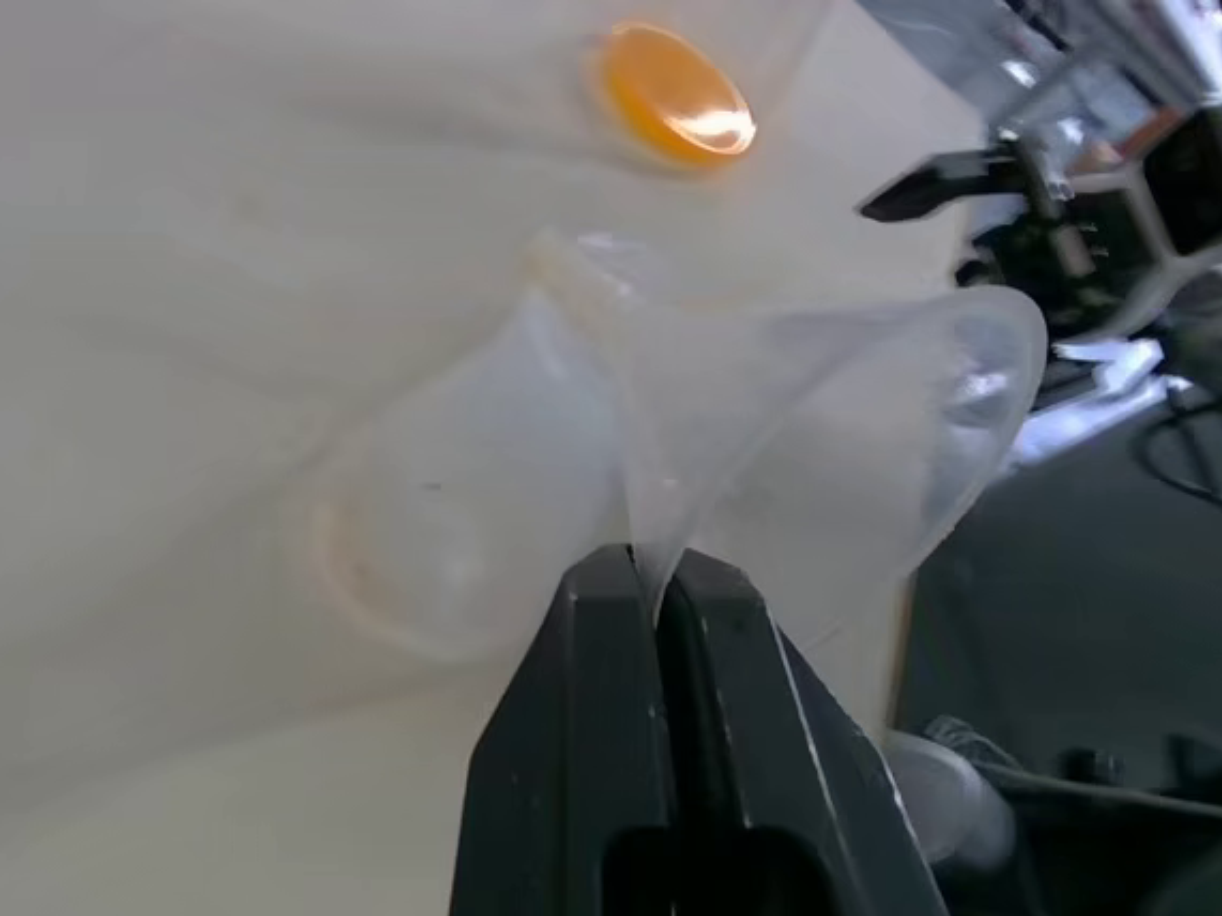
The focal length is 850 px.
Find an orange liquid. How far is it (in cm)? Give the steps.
Position in the image: (679, 105)
Edges: (605, 38), (736, 155)
Size in the image = √((736 - 605)² + (155 - 38)²) = 176 px
Actual size ≈ 9.3 cm
Depth = focal length × actual size / size in the image = 850 × 9.3 / 176 = 44.9 cm
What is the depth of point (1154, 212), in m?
0.328
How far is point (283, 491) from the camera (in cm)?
25.8
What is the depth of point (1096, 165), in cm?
35.4
